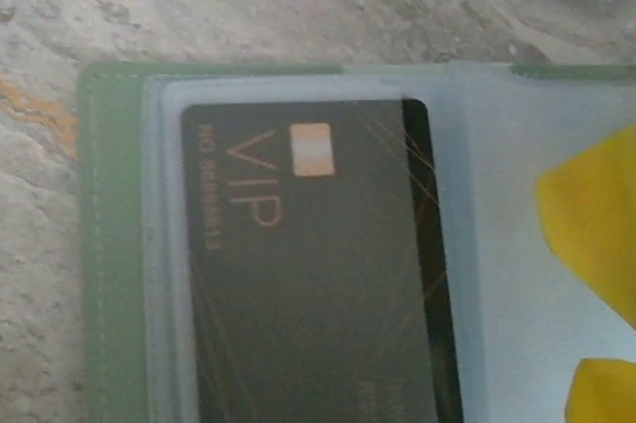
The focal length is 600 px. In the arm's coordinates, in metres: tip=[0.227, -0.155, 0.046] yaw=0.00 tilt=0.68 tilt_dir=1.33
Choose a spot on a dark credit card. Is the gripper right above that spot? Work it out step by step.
Dark credit card: at (333, 410)
Where the gripper would land: (247, 372)
Error right in the picture: about 0.017 m
Error up in the picture: about -0.007 m
Picture right, in the arm's axes = (cos(yaw), sin(yaw)) = (cos(0.00), sin(0.00)) = (1.000, 0.000)
Picture up, in the arm's axes = (-sin(yaw), cos(yaw)) = (0.000, 1.000)
Move = error right * picture right + error up * picture up = 0.017 * (1.000, 0.000) + (-0.007) * (0.000, 1.000) = (0.017, -0.007) m
New position = tip + move = (0.227, -0.155) + (0.017, -0.007) = (0.244, -0.162) m
Length of the move = sqrt(0.017^2 + (-0.007)^2) = 0.018 m
Lined up (within 0.02 m)? 0.018 < 0.02, so yes
